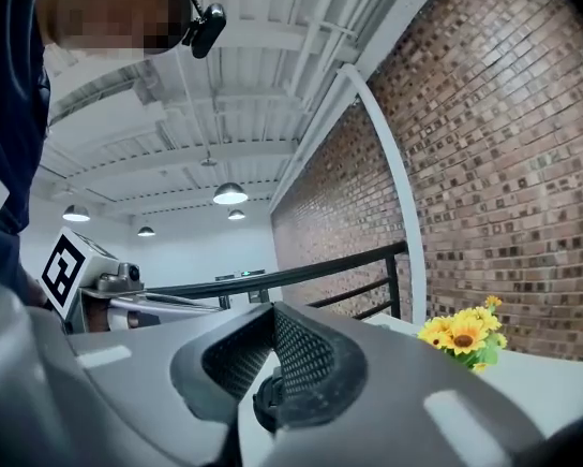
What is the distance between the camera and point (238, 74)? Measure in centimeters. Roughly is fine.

118 centimeters.

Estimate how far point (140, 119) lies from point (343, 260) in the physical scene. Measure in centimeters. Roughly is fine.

223 centimeters.

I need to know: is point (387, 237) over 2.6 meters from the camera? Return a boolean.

False

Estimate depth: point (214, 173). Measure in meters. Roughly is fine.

3.13 meters.

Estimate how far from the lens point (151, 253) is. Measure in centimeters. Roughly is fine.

374 centimeters.

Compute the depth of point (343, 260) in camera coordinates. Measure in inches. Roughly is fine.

38 inches.

